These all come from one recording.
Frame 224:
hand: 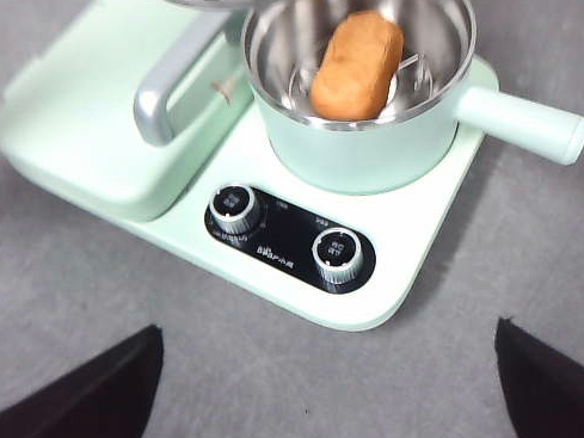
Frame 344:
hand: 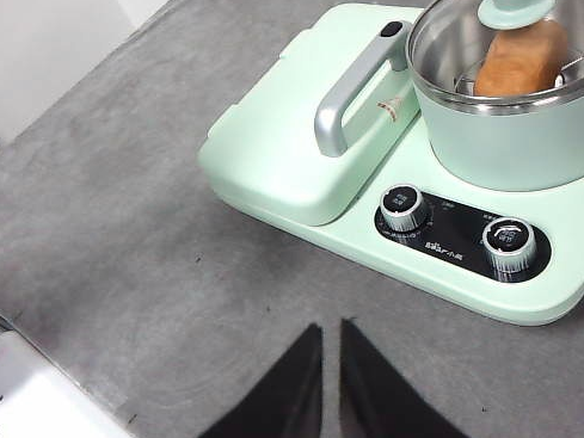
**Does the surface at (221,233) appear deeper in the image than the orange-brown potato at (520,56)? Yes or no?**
yes

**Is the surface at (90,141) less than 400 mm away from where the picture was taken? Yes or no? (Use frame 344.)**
no

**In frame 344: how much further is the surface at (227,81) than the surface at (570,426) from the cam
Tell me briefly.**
Around 409 mm deeper.

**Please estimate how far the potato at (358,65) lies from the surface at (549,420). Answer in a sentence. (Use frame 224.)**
My estimate is 293 mm.

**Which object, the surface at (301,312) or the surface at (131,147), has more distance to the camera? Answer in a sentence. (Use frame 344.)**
The surface at (131,147) is further.

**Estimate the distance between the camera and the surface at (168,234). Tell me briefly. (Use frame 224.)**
Somewhere near 406 mm.

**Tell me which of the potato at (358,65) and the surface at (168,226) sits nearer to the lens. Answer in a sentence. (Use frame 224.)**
It's the potato at (358,65).

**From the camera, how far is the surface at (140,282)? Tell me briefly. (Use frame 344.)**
Roughly 565 mm.

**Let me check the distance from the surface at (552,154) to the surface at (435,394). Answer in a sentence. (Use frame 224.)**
It comes to 181 mm.

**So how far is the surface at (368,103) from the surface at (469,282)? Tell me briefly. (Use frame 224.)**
Straight line: 163 mm.

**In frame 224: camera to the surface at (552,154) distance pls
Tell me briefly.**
329 mm, roughly.

